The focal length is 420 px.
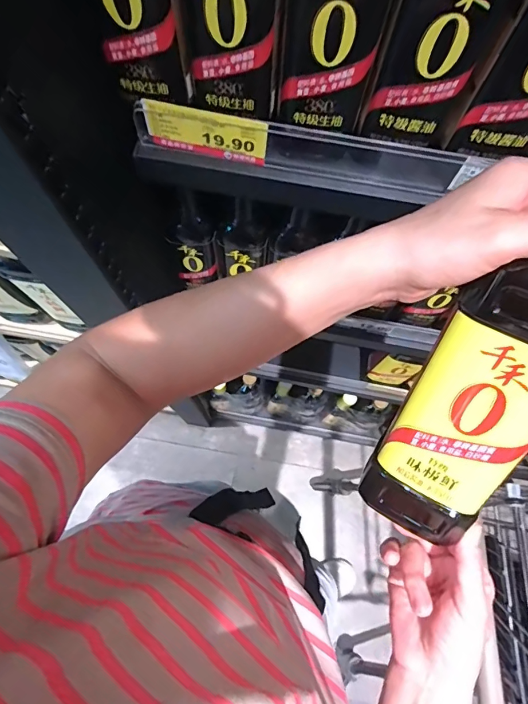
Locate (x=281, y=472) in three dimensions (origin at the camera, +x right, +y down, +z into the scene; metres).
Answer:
(0.056, 0.386, 1.332)

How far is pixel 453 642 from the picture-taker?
0.989 ft

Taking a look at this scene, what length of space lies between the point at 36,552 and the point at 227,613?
117 mm

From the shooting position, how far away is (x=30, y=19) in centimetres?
23.6

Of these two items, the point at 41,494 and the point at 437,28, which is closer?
the point at 41,494

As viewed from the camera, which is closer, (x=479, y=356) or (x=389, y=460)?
(x=479, y=356)

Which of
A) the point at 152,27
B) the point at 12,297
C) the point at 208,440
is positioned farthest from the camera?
the point at 208,440

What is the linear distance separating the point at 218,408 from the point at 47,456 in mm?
991

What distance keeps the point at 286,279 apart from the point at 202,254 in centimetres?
27.3

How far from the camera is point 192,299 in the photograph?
0.281 m

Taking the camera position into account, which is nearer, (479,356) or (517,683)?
(479,356)

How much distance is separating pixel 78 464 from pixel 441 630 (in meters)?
0.283

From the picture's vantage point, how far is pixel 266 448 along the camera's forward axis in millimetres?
1352

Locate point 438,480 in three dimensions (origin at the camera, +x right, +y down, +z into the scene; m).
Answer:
(0.122, 0.090, 0.291)

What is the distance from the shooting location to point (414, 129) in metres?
0.294

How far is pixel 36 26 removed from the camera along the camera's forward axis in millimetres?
243

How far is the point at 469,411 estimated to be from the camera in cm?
25.9

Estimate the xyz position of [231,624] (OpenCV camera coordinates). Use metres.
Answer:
(-0.019, 0.159, 0.242)

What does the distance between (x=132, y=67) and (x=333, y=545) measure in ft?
4.247

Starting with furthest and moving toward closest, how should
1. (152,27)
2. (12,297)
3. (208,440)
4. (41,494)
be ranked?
1. (208,440)
2. (12,297)
3. (152,27)
4. (41,494)

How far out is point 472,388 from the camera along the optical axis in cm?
25.2

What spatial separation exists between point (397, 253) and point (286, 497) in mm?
1207

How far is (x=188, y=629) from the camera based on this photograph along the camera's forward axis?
22.3 cm
